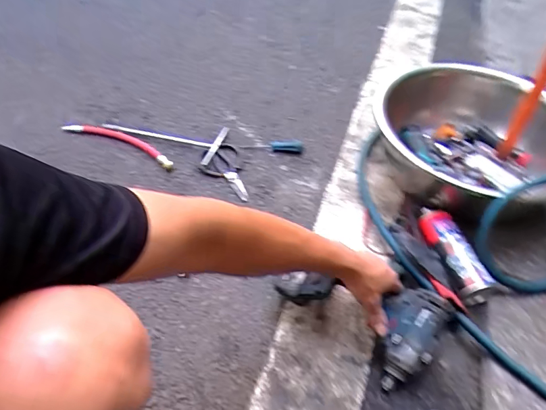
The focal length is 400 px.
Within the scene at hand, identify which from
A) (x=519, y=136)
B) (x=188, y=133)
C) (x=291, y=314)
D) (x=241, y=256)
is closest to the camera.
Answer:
(x=241, y=256)

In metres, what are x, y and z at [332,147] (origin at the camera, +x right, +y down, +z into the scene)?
(0.140, -0.136, 0.936)

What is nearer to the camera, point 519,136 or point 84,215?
point 84,215

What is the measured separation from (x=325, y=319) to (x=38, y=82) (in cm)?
100.9

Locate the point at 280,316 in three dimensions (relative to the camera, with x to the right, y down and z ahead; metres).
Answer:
(0.012, 0.184, 0.662)

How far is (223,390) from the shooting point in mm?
589

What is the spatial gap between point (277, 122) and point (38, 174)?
0.781m

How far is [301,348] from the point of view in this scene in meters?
0.626

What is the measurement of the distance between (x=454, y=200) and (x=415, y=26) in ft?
2.407

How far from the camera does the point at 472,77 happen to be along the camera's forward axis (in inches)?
34.99

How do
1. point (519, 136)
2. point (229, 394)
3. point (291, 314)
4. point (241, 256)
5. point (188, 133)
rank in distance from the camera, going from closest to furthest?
point (241, 256) < point (229, 394) < point (291, 314) < point (519, 136) < point (188, 133)

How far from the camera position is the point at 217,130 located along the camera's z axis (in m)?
0.943

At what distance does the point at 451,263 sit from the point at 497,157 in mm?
346

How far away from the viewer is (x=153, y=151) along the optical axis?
88.9cm

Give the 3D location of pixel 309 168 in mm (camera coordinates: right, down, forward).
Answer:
(81, -83, 895)

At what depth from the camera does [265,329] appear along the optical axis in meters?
0.652

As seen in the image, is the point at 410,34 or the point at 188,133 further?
the point at 410,34

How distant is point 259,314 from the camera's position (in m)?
0.667

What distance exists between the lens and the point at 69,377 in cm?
19.8

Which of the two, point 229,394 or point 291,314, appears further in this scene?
point 291,314

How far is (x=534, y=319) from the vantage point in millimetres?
652

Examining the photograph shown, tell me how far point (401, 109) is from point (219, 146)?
443mm

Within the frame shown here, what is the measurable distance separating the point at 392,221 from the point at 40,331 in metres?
0.677
